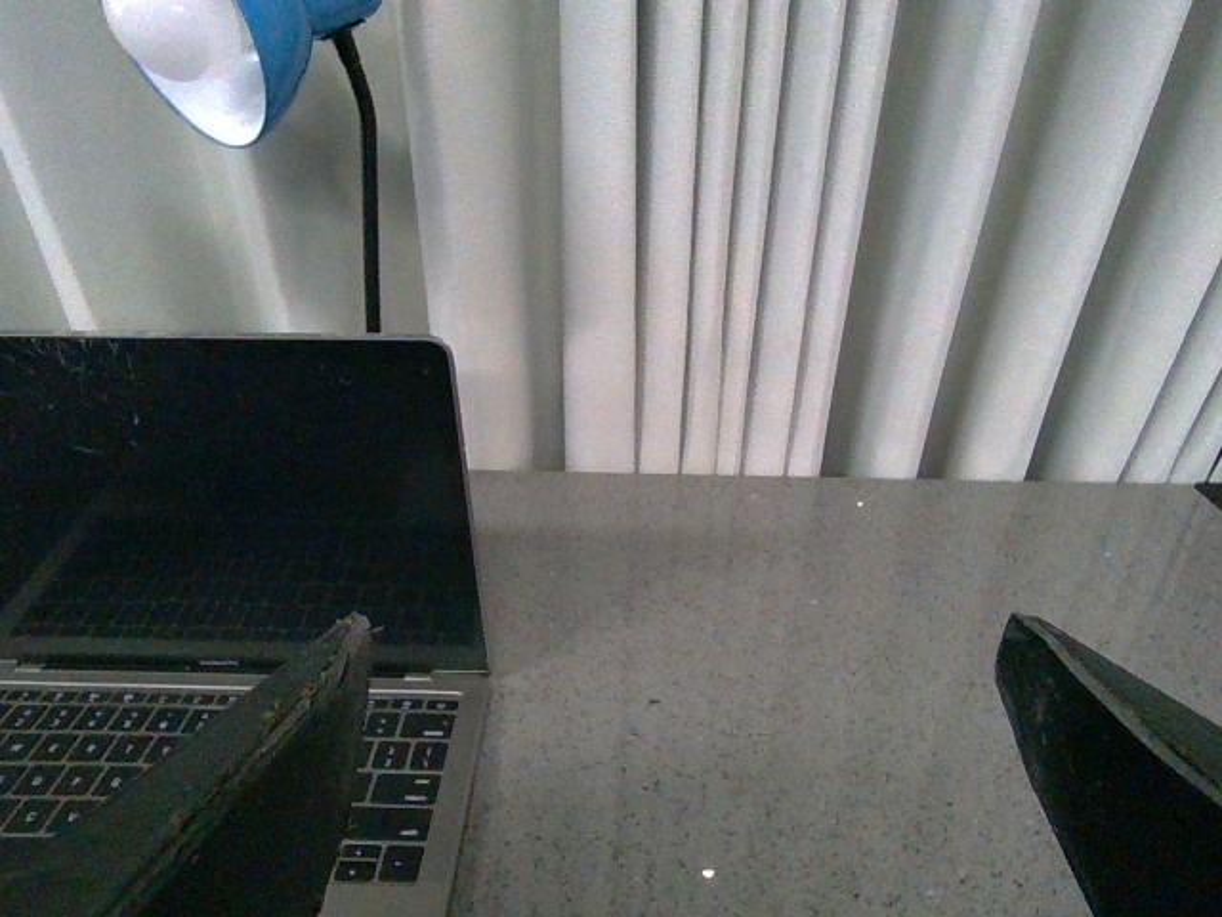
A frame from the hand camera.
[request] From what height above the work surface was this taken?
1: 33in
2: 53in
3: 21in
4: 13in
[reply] 4
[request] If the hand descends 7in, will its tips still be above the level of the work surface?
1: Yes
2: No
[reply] 1
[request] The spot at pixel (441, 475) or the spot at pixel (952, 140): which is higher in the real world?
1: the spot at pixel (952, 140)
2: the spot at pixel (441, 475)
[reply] 1
